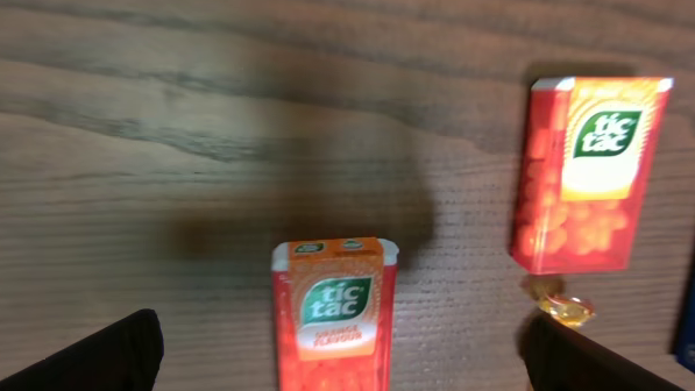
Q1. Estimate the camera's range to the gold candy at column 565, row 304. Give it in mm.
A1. around 141 mm

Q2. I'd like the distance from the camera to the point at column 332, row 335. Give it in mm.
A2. around 119 mm

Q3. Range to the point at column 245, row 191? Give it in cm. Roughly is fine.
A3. around 12 cm

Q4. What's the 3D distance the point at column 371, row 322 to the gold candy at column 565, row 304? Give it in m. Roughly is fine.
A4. around 0.08 m

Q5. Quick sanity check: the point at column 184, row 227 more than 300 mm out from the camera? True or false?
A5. false

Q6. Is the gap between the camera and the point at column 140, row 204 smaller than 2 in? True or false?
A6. false

